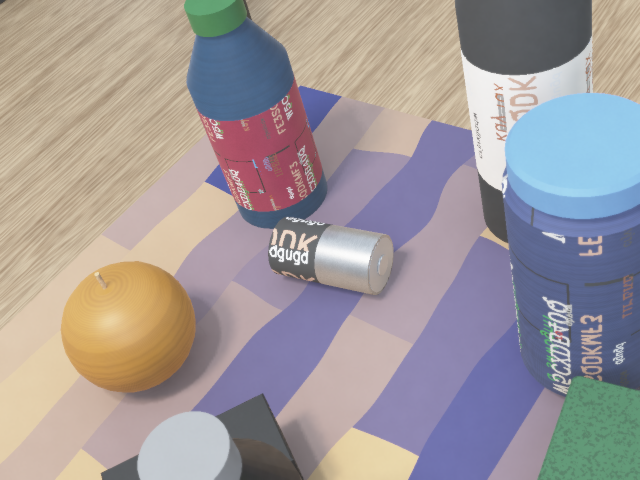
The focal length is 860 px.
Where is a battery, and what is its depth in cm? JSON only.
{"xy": [331, 255], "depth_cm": 45.6}
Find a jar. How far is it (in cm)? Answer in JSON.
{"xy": [576, 238], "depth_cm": 31.5}
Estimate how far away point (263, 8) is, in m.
1.946
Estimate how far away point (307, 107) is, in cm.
60.0
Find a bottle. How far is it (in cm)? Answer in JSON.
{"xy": [253, 114], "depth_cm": 46.3}
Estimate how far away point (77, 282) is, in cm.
53.1
